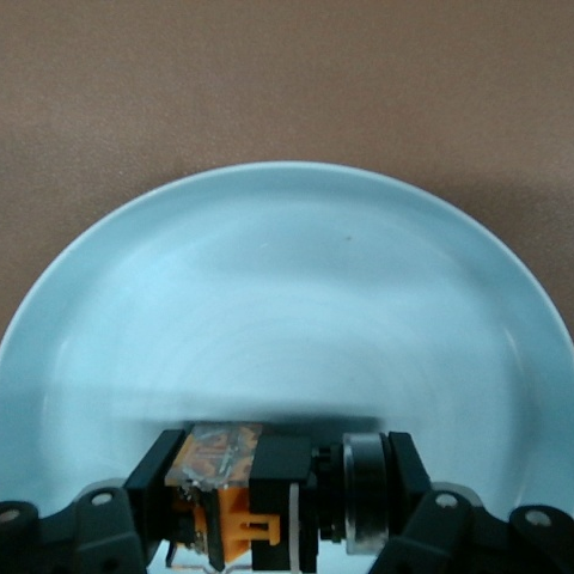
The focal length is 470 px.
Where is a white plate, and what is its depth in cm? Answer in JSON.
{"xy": [319, 298], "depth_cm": 14.4}
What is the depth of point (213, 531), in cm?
12.4
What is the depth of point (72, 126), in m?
0.138
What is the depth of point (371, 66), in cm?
13.8
